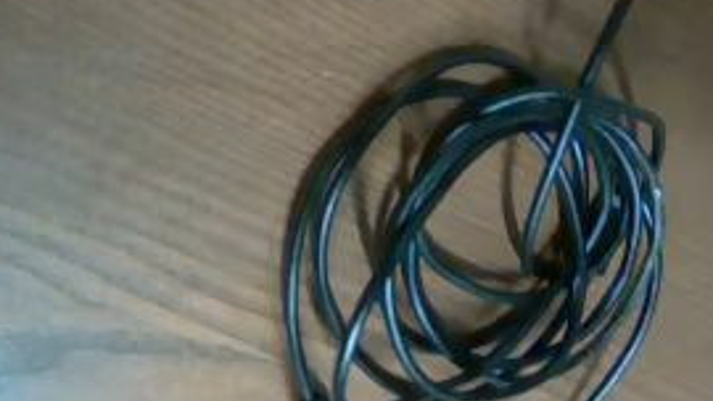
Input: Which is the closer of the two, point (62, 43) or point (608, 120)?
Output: Point (62, 43) is in front.
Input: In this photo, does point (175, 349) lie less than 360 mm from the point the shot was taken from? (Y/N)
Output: Y
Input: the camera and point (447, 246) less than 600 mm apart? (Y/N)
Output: Y
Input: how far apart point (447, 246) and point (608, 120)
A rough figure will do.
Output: 79 mm
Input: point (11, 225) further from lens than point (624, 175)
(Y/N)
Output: N
